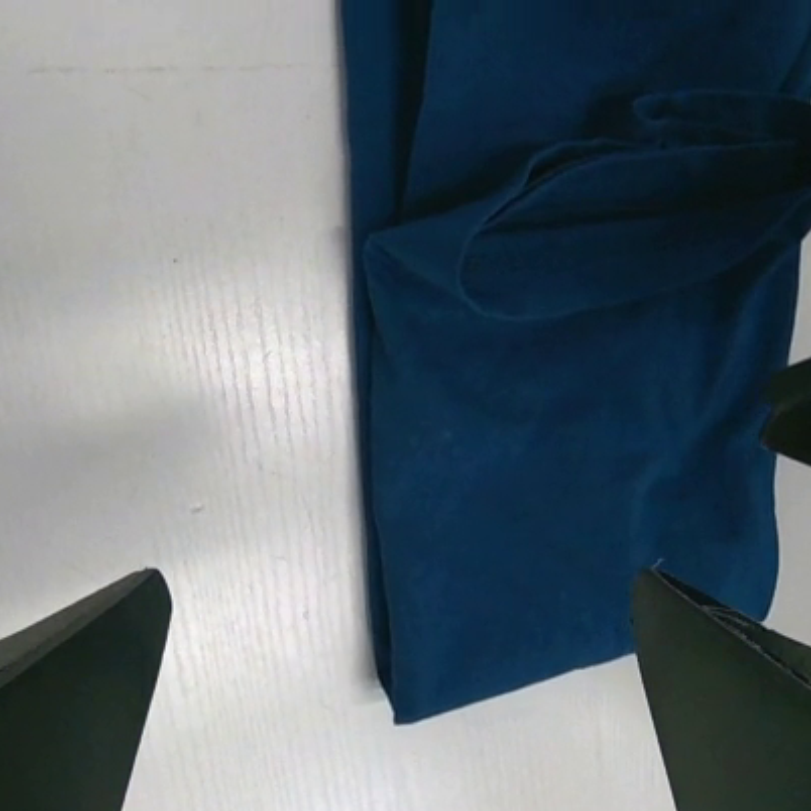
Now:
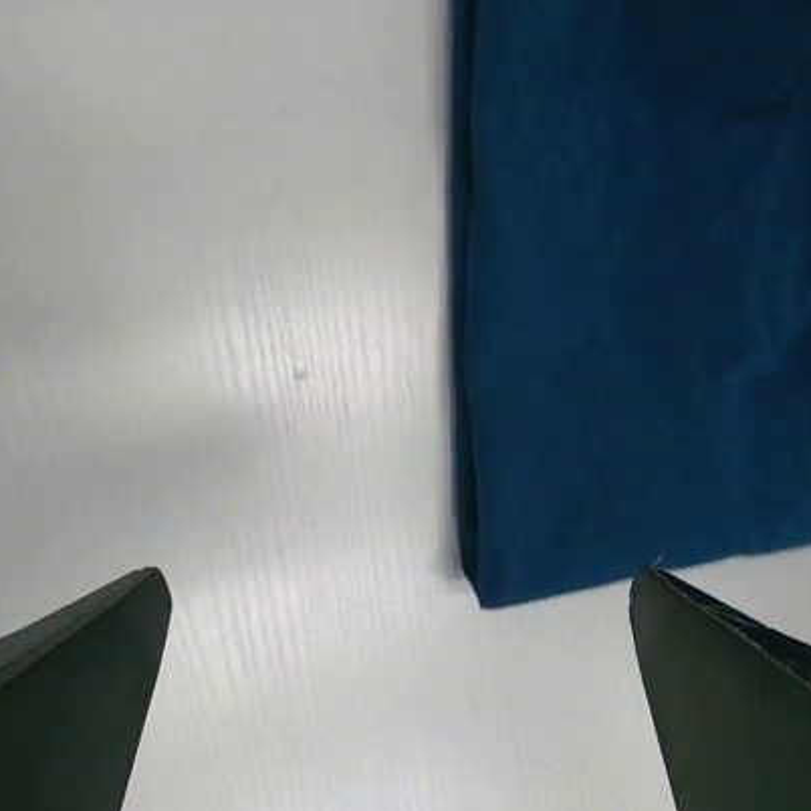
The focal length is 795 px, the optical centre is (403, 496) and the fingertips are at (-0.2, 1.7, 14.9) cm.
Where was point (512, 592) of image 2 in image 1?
[425, 705]
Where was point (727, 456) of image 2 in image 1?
[632, 559]
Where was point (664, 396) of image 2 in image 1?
[569, 507]
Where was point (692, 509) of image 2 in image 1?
[599, 612]
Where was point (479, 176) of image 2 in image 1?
[379, 321]
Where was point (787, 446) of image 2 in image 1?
[690, 544]
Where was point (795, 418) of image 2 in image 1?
[697, 517]
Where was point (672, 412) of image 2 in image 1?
[578, 522]
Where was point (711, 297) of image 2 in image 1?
[611, 411]
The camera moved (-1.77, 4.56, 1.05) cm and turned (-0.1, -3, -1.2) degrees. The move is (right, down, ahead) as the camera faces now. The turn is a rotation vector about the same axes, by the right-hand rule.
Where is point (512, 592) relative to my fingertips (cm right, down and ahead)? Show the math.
In image 1: (425, 705)
Lens distortion: small
With the camera's turn undone = (425, 705) rotated by (0.1, 3, 1.2) degrees = (462, 705)
Shift in y = 705 - 592 = 113 px
Pixels from centre = 705 - 496 = 209 px
Depth = (focal length * move down - pixels from centre * move ahead) / shift = (795 * 4.56 - 209 * 1.05) / 113 = (3625.2 - 219.45) / 113 = 3405.75 / 113 = 30.1 cm
Right of the camera = (x - centre x) * depth / focal length = (512 - 403) * 30.1 / 795 = 4.1 cm
Down from the camera = (y - centre y) * depth / focal length = (592 - 496) * 30.1 / 795 = 3.6 cm
Offset = (right, down, depth) - fingertips = (4.1, 3.6, 30.1) - (-0.2, 1.7, 14.9) = (4.3, 1.9, 15.2) cm
Would the fingertips close on that exact spot? no
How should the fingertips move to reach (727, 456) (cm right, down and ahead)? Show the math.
In image 1: (632, 559)
Lens distortion: small
With the camera's turn undone = (632, 559) rotated by (0.1, 3, 1.2) degrees = (676, 564)
Shift in y = 564 - 456 = 108 px
Pixels from centre = 564 - 496 = 68 px
Depth = (focal length * move down - pixels from centre * move ahead) / shift = (795 * 4.56 - 68 * 1.05) / 108 = (3625.2 - 71.4) / 108 = 3553.8 / 108 = 32.9 cm
Right of the camera = (x - centre x) * depth / focal length = (727 - 403) * 32.9 / 795 = 13.4 cm
Down from the camera = (y - centre y) * depth / focal length = (456 - 496) * 32.9 / 795 = -1.7 cm
Offset = (right, down, depth) - fingertips = (13.4, -1.7, 32.9) - (-0.2, 1.7, 14.9) = (13.6, -3.4, 18.0) cm
Would the fingertips close on that exact spot? no
